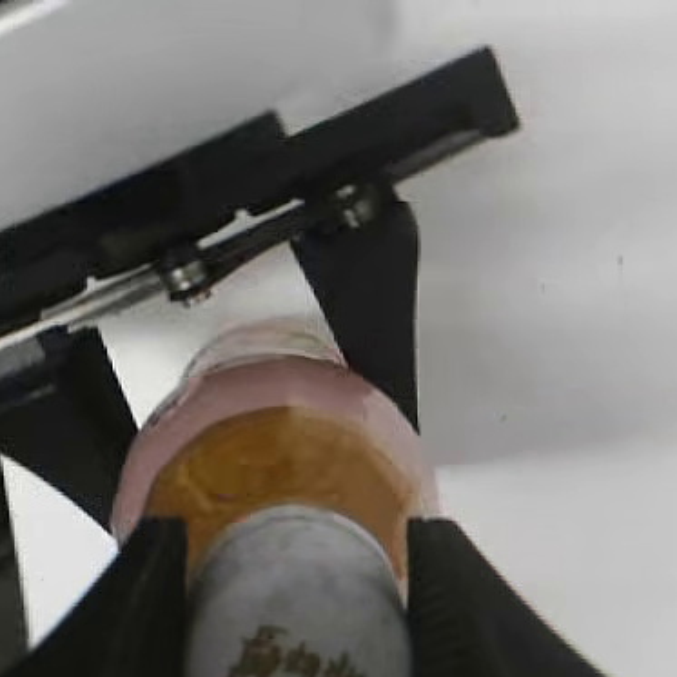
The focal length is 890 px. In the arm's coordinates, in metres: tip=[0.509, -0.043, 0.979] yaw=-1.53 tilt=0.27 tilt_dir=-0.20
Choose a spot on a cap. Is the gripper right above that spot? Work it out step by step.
Cap: pixel (296, 636)
Where the gripper would land: (300, 589)
Offset right in the picture ≈ -0.002 m
Offset up in the picture ≈ 0.002 m
Picture right, in the arm's axes = (cos(yaw), sin(yaw)) = (cos(-1.53), sin(-1.53)) = (0.041, -0.999)
Picture up, in the arm's axes = (-sin(yaw), cos(yaw)) = (0.999, 0.041)
Move = offset right × picture right + offset up × picture up = -0.002 × (0.041, -0.999) + 0.002 × (0.999, 0.041) = (0.002, 0.002) m
New position = tip + move = (0.509, -0.043) + (0.002, 0.002) = (0.511, -0.041) m
Distance to move = √(0.002² + 0.002²) = 0.003 m
Lined up (within 0.02 m)? 0.003 < 0.02, so yes
